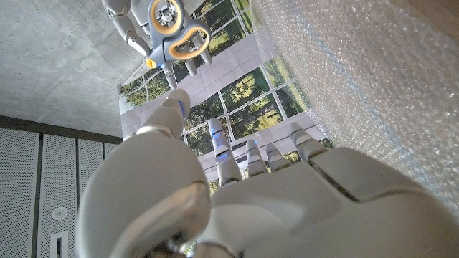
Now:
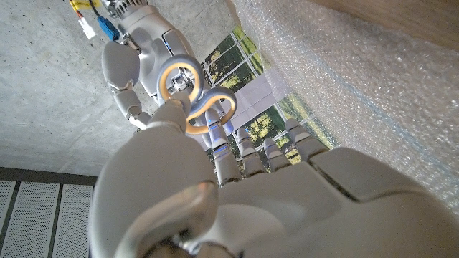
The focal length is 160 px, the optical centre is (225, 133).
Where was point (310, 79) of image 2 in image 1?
[293, 38]
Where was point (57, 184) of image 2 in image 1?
[37, 133]
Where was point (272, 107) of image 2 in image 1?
[258, 68]
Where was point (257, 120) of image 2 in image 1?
[242, 80]
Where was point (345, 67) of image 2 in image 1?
[319, 21]
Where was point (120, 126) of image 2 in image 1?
[101, 77]
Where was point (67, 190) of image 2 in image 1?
[49, 141]
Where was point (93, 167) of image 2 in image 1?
[75, 119]
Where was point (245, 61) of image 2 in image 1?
[236, 18]
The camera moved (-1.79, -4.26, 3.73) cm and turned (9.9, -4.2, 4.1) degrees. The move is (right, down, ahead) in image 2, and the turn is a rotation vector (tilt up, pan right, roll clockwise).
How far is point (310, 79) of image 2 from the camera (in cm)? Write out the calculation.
In image 1: (293, 38)
Lens distortion: small, but non-square pixels can throw off triangulation
Estimated depth ≈ 38.4 cm
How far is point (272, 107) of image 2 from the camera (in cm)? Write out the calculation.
In image 1: (258, 68)
Lens distortion: small, but non-square pixels can throw off triangulation
Estimated depth ≈ 62.0 cm
